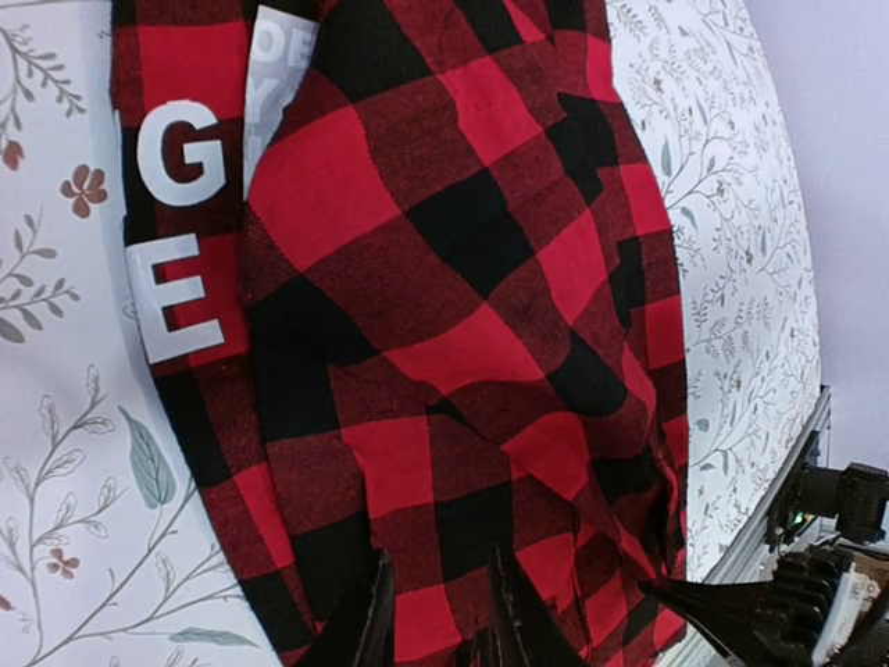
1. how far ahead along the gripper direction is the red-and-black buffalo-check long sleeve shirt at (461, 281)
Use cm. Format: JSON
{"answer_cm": 7.8}
